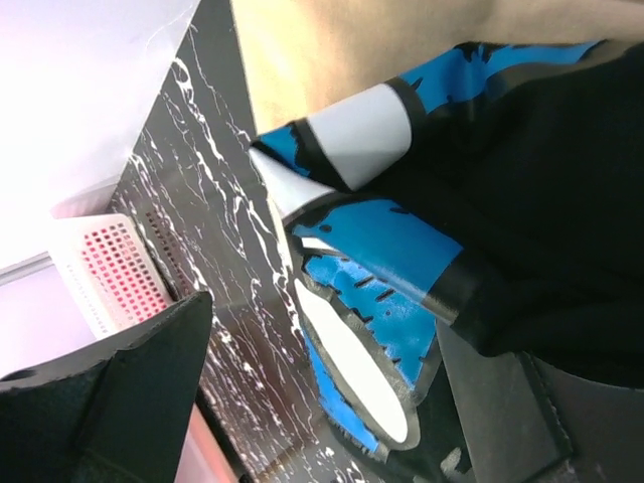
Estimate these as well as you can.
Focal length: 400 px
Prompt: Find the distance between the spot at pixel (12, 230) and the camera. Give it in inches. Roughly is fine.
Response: The camera is 24 in from the spot at pixel (12, 230).

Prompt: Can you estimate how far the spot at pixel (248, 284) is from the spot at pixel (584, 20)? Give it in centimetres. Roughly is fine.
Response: 35 cm

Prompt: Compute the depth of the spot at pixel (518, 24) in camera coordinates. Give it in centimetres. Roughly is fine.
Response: That's 11 cm.

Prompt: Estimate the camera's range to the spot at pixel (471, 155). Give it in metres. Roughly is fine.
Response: The camera is 0.11 m from the spot at pixel (471, 155).

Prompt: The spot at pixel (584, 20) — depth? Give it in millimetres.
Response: 95 mm.

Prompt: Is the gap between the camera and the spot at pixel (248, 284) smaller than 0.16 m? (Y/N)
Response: N

